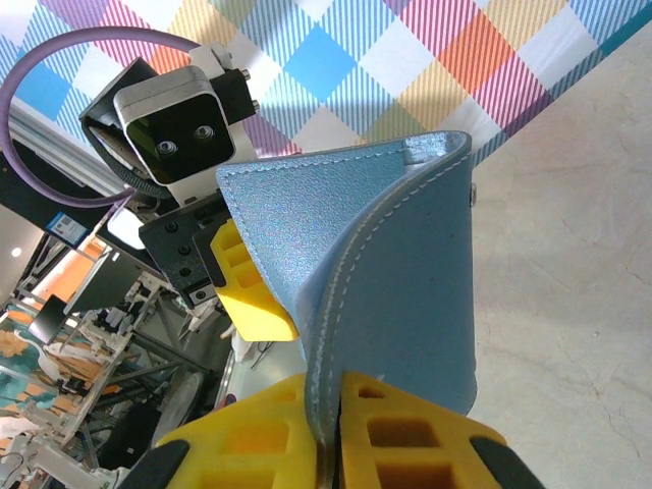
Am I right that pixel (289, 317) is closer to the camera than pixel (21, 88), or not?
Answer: yes
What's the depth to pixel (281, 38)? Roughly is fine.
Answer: The estimated depth of pixel (281, 38) from the camera is 25in.
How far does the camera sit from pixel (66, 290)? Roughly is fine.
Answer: The depth at pixel (66, 290) is 134in.
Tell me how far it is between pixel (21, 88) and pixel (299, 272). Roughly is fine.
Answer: The distance separating pixel (21, 88) and pixel (299, 272) is roughly 31in.
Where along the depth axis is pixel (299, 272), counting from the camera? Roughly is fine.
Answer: From the viewpoint of this photo, pixel (299, 272) is 6in away.
